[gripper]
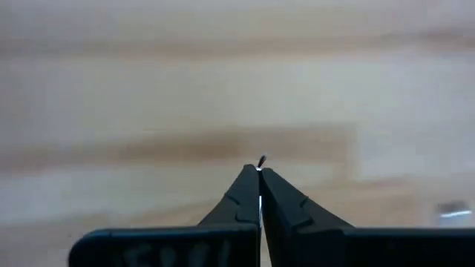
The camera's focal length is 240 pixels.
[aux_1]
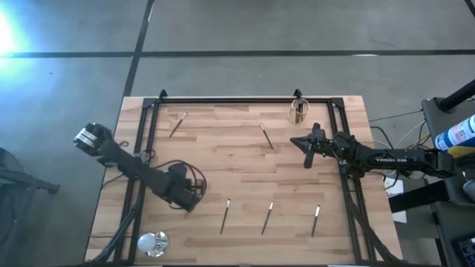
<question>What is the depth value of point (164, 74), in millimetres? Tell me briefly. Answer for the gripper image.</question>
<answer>It's about 148 mm away.</answer>
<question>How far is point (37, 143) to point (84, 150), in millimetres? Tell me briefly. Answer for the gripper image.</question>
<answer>About 26 mm.</answer>
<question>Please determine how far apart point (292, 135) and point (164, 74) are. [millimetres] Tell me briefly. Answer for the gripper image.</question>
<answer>The distance is about 91 mm.</answer>
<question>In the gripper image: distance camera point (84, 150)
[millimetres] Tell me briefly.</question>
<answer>Estimated at 143 mm.</answer>
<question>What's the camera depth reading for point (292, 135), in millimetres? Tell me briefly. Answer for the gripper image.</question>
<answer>The depth is 159 mm.</answer>
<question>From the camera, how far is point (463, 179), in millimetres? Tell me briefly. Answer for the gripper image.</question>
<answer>Point (463, 179) sits about 177 mm away.</answer>
